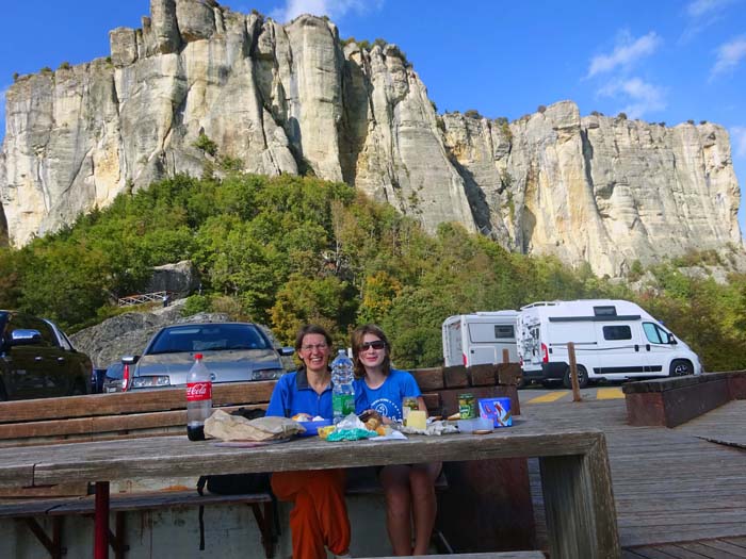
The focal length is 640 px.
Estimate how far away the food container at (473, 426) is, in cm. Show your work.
Edge pixels: (457, 425), (494, 424)
Real span ≈ 15.5 cm
Span in the image = √((494 − 457)² + (425 − 424)²) = 37 px
Depth = focal length × real span ÷ span in the image = 640 × 15.5 ÷ 37 = 268.1 cm
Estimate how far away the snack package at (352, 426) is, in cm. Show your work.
Edge pixels: (325, 438), (378, 434)
Real span ≈ 21.3 cm
Span in the image = √((378 − 325)² + (438 − 434)²) = 53 px
Depth = focal length × real span ÷ span in the image = 640 × 21.3 ÷ 53 = 257.2 cm
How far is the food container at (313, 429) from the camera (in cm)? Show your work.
Edge pixels: (301, 427), (332, 423)
Real span ≈ 14.6 cm
Span in the image = √((332 − 301)² + (427 − 423)²) = 31 px
Depth = focal length × real span ÷ span in the image = 640 × 14.6 ÷ 31 = 301.4 cm
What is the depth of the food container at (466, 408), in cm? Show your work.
Edge pixels: (467, 393), (467, 419)
Real span ≈ 11.9 cm
Span in the image = 419 − 393 = 26 px
Depth = focal length × real span ÷ span in the image = 640 × 11.9 ÷ 26 = 292.9 cm
